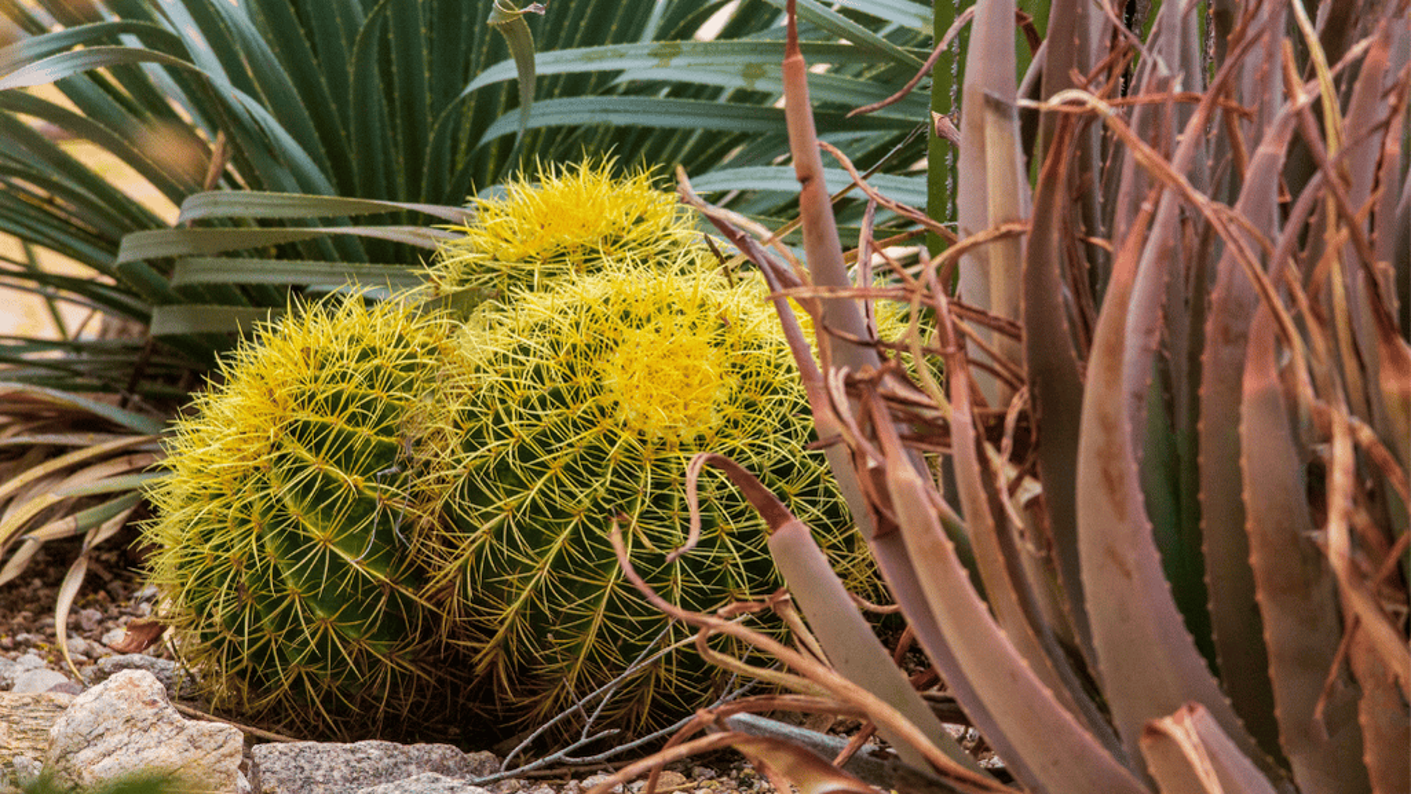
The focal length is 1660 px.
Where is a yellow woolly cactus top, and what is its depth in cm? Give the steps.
Location: (566, 231)
Opposite edges: (439, 253), (687, 215)
Apparent size = sqrt((687 - 439)**2 + (253 - 215)**2) = 251 px
Actual size ~ 19.4 cm
Distance = focal length * actual size / apparent size = 1660 * 19.4 / 251 = 128.3 cm
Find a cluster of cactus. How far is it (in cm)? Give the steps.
Location: (492, 476)
Opposite edges: (170, 618), (785, 347)
Apparent size = sqrt((785 - 170)**2 + (618 - 347)**2) = 672 px
Actual size ~ 46.8 cm
Distance = focal length * actual size / apparent size = 1660 * 46.8 / 672 = 115.6 cm
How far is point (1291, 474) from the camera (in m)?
0.671
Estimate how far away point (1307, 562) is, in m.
0.672
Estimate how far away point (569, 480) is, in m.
1.090
